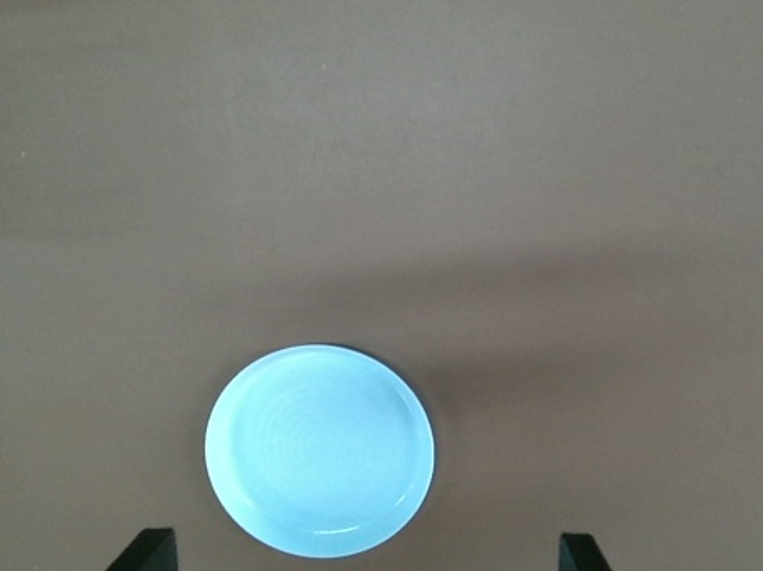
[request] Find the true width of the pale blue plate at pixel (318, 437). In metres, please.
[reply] Approx. 0.18 m.
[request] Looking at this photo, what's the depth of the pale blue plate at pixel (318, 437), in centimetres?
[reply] Approx. 54 cm.
